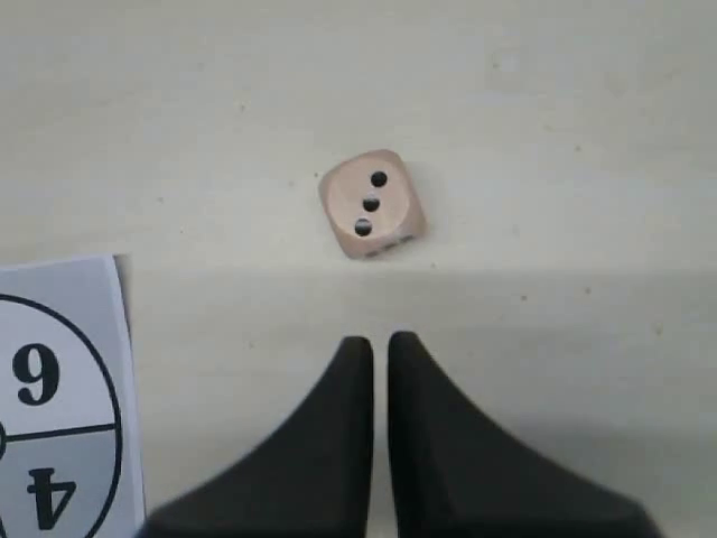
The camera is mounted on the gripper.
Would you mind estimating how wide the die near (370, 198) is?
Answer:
2.8 centimetres.
